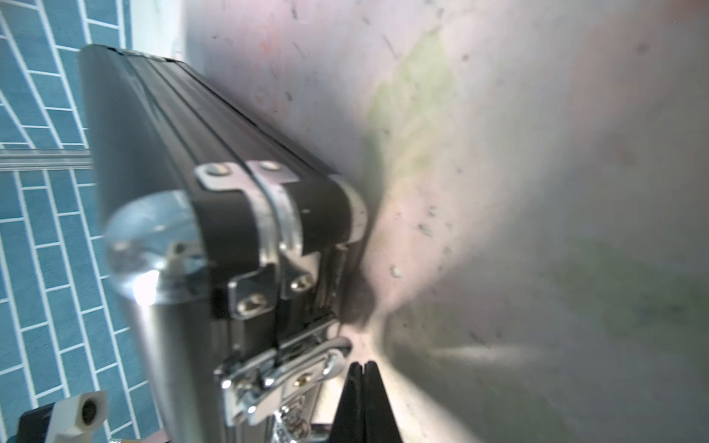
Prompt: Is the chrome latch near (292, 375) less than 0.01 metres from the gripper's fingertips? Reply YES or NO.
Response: NO

